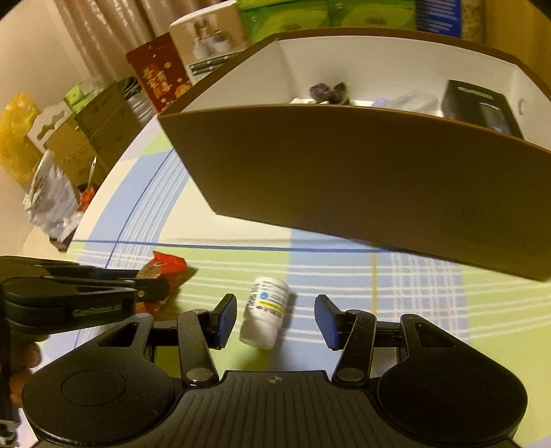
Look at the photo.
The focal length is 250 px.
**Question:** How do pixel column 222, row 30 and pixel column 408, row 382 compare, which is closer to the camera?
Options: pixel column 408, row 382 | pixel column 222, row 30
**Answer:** pixel column 408, row 382

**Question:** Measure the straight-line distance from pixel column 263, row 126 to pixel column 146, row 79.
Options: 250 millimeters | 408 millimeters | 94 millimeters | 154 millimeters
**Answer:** 408 millimeters

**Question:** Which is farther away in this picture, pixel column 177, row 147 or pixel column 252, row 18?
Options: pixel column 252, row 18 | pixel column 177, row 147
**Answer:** pixel column 252, row 18

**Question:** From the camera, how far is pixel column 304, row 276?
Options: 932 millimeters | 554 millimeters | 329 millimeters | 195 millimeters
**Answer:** 195 millimeters

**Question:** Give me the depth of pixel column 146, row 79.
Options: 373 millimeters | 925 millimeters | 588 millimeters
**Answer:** 373 millimeters

